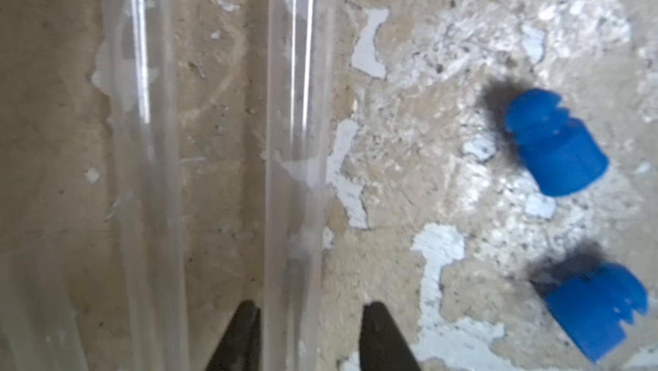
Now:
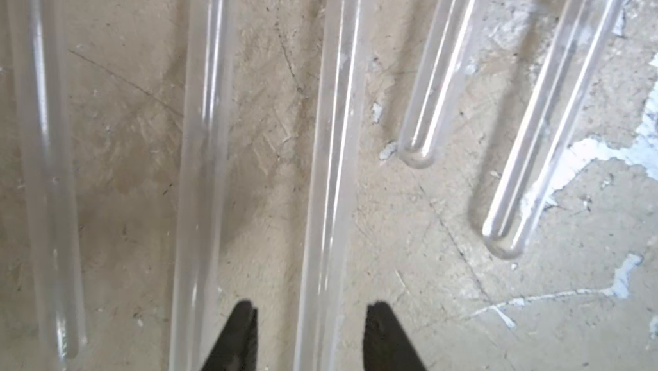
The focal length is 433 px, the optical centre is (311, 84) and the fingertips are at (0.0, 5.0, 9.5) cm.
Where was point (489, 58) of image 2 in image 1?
[224, 291]
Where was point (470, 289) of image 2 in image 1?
out of view
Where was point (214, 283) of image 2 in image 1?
out of view
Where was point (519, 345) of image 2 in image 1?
out of view
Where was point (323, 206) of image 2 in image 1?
out of view
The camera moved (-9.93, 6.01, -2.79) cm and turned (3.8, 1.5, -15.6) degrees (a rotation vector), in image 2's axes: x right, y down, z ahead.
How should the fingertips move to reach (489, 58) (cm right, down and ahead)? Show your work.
Same point in image 1: (224, 291)
Lens distortion: small
Without the rotation = (224, 291) rotated by (-3.8, -1.5, 15.6) degrees = (150, 294)
Parallax in x = 150 - 489 = -339 px
Pixels from centre = 150 - 311 = -161 px
Depth = (focal length * move right - pixels from centre * move ahead) / parallax = (433 * (-9.93) - (-161) * (-2.79)) / (-339) = (-4299.69 - 449.19) / (-339) = -4748.88 / (-339) = 14.0 cm
Right of the camera = (x - centre x) * depth / focal length = (489 - 311) * 14.0 / 433 = 5.8 cm
Down from the camera = (y - centre y) * depth / focal length = (58 - 84) * 14.0 / 433 = -0.8 cm
From the fingertips = (right, down, depth) - fingertips = (5.8, -0.8, 14.0) - (0.0, 5.0, 9.5) = (5.8, -5.8, 4.5) cm
If I closed now, would that point be between the fingertips? no
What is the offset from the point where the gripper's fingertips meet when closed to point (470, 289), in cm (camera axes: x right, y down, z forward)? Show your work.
Same point in image 1: out of view, so can't triangulate
Depth by eye ~ 15.0 cm
Right of the camera ~ 5.5 cm
Down from the camera ~ 6.7 cm
From the fingertips = (right, down, depth) - fingertips = (5.5, 6.7, 15.0) - (0.0, 5.0, 9.5) = (5.5, 1.7, 5.5) cm
If I closed now, would that point be between the fingertips? no
